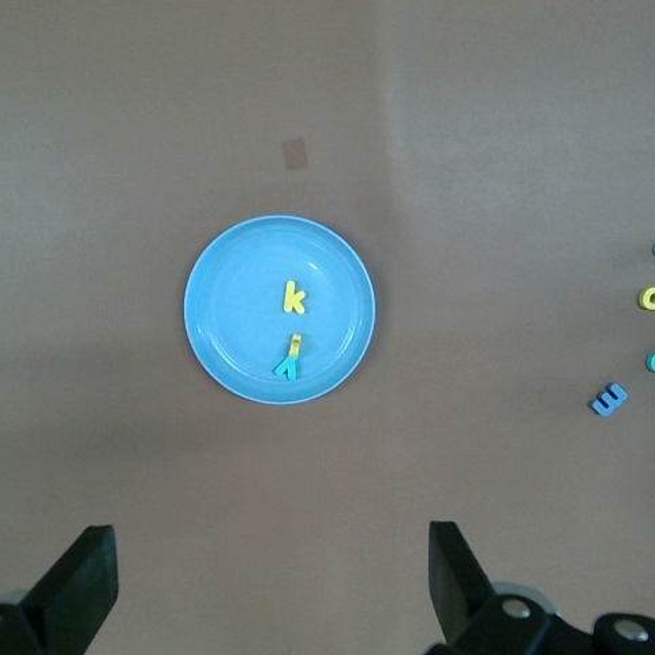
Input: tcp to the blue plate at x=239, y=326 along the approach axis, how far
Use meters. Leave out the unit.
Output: 0.410
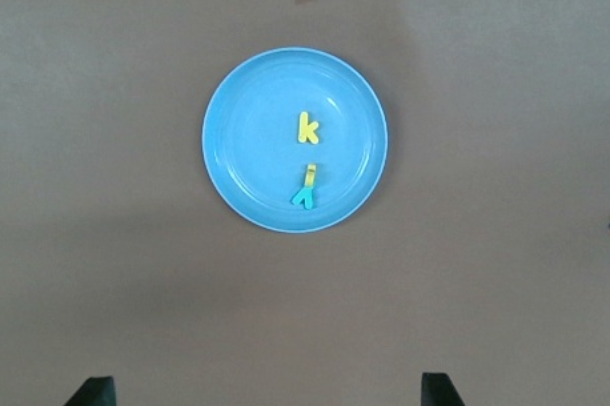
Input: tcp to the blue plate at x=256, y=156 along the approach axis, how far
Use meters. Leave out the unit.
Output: 0.416
